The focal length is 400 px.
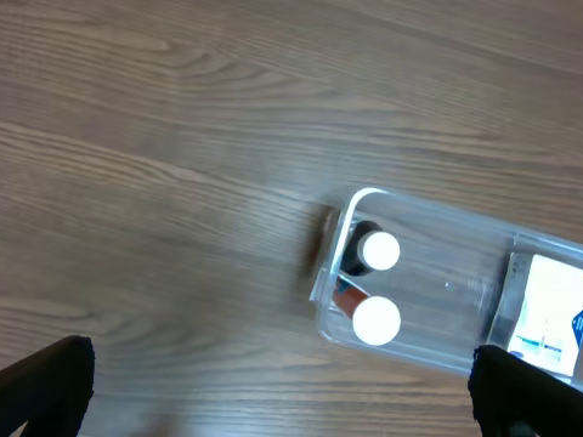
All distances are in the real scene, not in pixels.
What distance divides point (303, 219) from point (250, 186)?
6.4 cm

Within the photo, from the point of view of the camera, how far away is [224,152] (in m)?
0.406

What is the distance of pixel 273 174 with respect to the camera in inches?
16.25

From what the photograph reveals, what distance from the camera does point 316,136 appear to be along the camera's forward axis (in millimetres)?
420

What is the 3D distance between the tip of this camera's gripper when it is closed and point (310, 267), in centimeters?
32.3

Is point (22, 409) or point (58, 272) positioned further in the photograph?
point (58, 272)

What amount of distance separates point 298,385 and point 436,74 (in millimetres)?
370

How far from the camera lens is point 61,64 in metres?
0.385

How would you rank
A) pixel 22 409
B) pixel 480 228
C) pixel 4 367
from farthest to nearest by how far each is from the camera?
pixel 480 228
pixel 4 367
pixel 22 409

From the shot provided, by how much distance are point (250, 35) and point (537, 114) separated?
0.337m

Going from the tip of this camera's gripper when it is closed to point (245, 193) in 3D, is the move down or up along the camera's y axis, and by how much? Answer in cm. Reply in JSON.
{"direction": "up", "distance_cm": 6.0}

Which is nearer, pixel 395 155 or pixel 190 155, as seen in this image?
pixel 190 155

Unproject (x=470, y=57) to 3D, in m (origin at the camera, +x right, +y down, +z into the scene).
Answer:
(0.202, -0.181, 0.447)

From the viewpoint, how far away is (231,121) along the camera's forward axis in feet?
1.337

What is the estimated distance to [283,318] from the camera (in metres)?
0.411

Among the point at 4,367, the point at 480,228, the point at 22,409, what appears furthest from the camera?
the point at 480,228

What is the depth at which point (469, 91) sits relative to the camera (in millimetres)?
446

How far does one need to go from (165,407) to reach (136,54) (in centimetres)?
35.9

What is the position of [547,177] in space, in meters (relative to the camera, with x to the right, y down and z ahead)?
(0.294, -0.047, 0.458)

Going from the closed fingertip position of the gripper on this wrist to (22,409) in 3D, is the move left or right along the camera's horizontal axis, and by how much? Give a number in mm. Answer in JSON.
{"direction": "left", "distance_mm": 45}

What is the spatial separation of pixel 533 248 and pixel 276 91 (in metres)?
0.339

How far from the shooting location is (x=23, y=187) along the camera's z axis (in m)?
0.377

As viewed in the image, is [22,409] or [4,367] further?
[4,367]

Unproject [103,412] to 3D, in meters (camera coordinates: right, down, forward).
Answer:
(-0.187, 0.193, 0.384)

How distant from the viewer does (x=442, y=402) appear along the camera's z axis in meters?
0.435

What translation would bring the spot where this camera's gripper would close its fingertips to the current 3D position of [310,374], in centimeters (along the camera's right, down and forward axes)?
(2.3, 13.0, 31.9)

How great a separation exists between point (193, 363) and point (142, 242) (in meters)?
0.134
